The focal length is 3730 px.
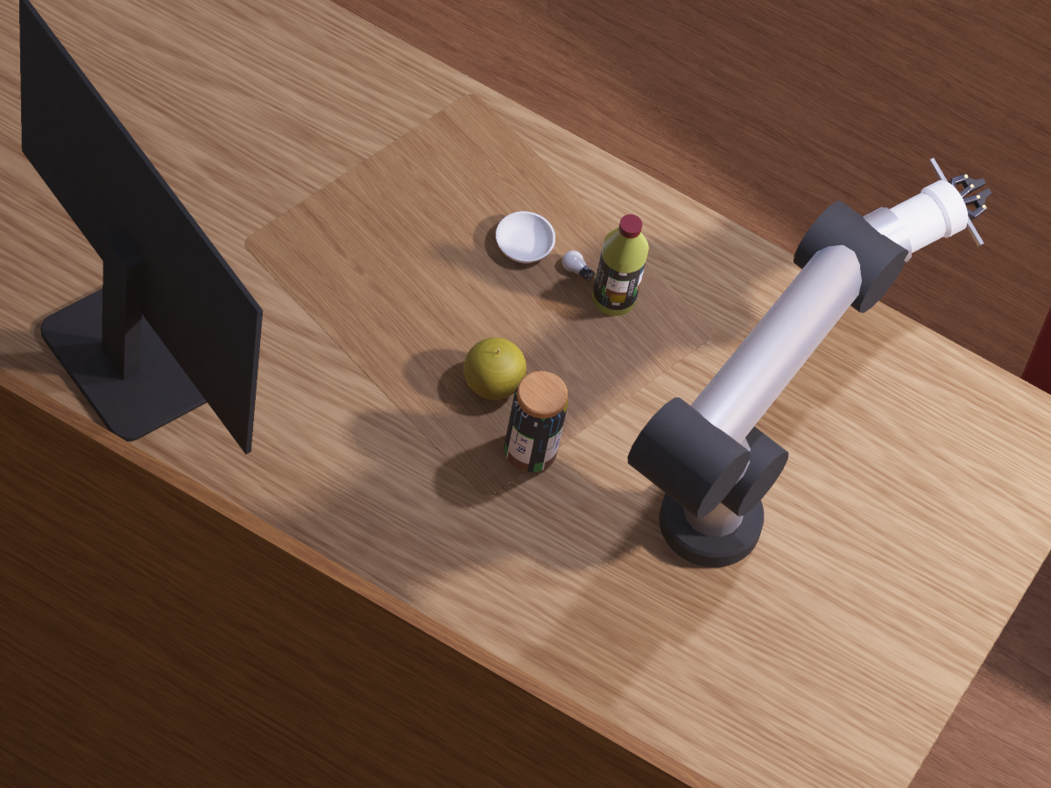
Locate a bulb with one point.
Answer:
(577, 265)

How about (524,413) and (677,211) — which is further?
(677,211)

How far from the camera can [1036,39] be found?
21.448 feet

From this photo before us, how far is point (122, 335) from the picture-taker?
189.87 inches

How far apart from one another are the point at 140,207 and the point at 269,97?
0.612 metres

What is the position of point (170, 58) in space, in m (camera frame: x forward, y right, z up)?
(5.195, -0.495, 0.468)

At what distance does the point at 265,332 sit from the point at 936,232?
2.956 ft

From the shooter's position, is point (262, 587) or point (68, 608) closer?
point (262, 587)

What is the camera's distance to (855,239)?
15.929ft

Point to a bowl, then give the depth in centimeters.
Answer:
[525,236], 509.7 centimeters

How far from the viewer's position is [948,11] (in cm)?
654.9

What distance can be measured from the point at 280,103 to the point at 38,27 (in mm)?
619

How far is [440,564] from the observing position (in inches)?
189.96

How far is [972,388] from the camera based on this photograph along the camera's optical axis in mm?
5052

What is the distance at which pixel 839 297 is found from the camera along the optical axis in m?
4.800

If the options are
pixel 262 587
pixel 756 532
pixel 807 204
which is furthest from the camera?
pixel 807 204

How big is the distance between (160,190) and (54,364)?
491 millimetres

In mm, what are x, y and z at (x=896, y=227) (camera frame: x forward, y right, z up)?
(4881, 486, 219)

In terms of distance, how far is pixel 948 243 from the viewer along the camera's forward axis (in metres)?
6.292
